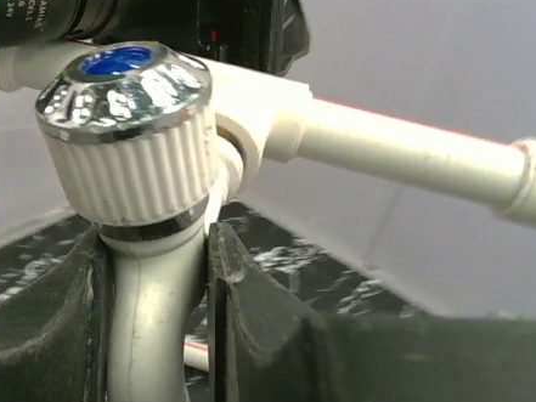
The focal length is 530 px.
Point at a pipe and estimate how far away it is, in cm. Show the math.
Location: (421, 156)
Edge pixels: (306, 127), (522, 181)
Span in the image = √((522 − 306)² + (181 − 127)²) = 223 px
Actual span ≈ 8.5 cm
Depth = focal length × actual span / span in the image = 530 × 8.5 / 223 = 20.2 cm
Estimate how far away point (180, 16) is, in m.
0.237
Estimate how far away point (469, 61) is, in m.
0.624
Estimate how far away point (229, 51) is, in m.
0.246
